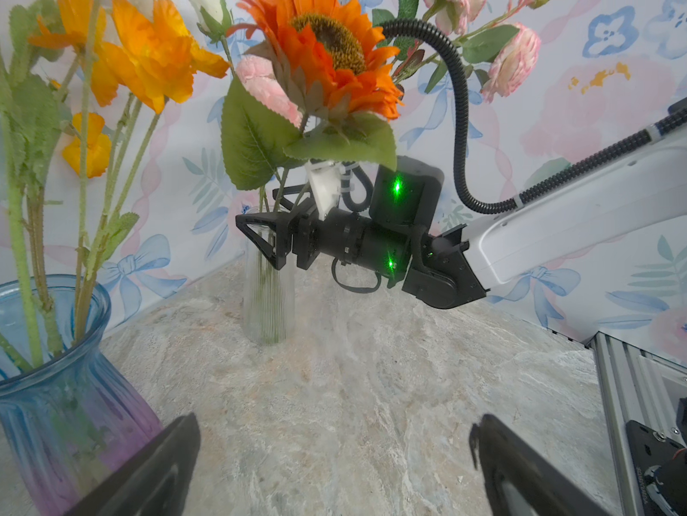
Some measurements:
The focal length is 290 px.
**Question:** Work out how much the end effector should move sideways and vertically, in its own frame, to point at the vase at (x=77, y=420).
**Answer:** left 0.207 m, down 0.122 m

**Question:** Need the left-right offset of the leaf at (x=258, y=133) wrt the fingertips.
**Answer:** left 0.058 m

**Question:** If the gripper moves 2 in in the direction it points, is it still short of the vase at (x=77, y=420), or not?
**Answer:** yes

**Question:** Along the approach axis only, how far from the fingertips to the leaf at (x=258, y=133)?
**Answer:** 0.187 m

